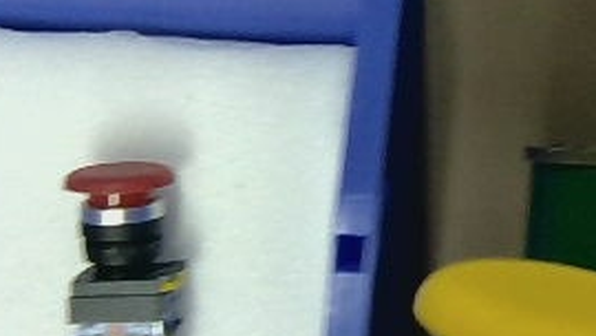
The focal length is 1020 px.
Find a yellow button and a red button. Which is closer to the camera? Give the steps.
Yellow button: pixel (592, 334), depth ≈ 13.9 cm
Red button: pixel (111, 182), depth ≈ 35.1 cm
Depths: 13.9 < 35.1
Closer to the camera: yellow button
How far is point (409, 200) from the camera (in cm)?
41.9
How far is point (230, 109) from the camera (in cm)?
38.3
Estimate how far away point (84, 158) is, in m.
0.39
